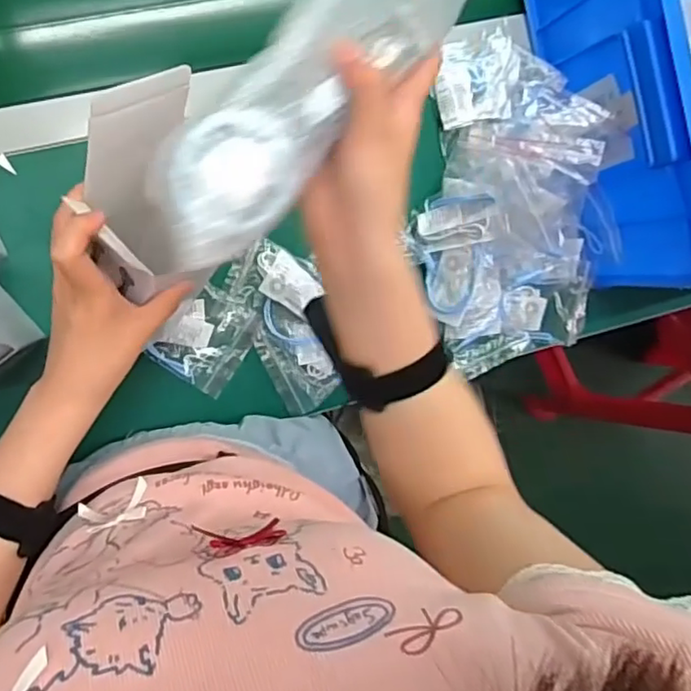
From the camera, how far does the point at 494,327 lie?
0.638m

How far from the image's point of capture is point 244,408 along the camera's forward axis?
1.871 ft

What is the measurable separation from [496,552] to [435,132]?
411mm

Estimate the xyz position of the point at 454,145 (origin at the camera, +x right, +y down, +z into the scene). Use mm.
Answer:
(102, -201, 612)

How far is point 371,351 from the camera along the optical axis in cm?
36.2

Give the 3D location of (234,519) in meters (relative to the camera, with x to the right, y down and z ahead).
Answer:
(-0.064, 0.094, 0.342)

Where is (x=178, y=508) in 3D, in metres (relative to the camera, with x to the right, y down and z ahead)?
(-0.099, 0.092, 0.350)

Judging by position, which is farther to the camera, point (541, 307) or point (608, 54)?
point (541, 307)

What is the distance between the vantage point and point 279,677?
22.2 centimetres

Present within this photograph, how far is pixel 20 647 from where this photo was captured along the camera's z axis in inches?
8.84

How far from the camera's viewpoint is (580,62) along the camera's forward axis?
601 mm

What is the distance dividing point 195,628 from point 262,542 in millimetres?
51

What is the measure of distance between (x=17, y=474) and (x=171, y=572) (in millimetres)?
144

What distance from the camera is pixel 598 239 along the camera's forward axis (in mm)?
644

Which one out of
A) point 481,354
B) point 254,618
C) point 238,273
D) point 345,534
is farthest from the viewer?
point 481,354

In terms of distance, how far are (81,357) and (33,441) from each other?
57mm

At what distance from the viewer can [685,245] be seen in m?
0.559

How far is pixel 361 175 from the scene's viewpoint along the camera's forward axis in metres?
0.306

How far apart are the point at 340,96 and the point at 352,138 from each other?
0.073 ft

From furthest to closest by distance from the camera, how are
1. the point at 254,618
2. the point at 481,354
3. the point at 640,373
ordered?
1. the point at 640,373
2. the point at 481,354
3. the point at 254,618

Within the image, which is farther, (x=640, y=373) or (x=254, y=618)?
(x=640, y=373)

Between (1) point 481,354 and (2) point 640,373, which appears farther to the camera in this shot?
(2) point 640,373

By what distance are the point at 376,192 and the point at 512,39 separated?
397 millimetres
